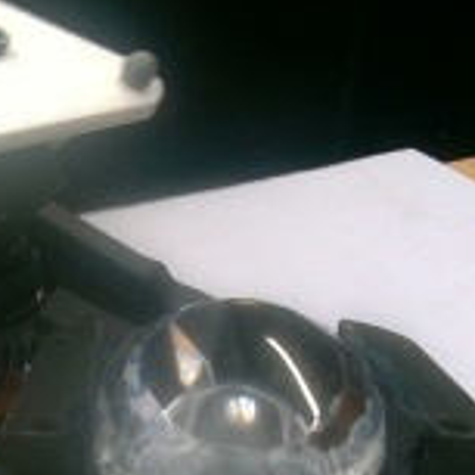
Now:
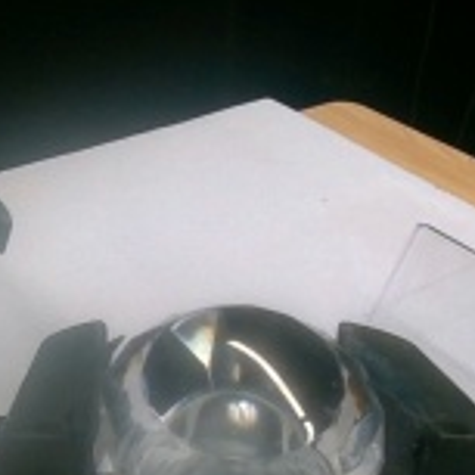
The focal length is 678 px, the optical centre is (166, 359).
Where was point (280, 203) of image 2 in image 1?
[434, 258]
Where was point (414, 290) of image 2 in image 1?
out of view
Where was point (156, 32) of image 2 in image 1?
[276, 80]
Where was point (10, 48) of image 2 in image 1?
hidden
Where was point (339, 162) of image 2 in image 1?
out of view
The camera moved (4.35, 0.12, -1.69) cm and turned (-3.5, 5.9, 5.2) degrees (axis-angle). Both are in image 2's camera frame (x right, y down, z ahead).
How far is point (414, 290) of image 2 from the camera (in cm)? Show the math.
In image 1: out of view, so can't triangulate
Depth ≈ 28.6 cm
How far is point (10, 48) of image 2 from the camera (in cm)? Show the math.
In image 1: hidden, so can't triangulate
Depth ≈ 107.6 cm
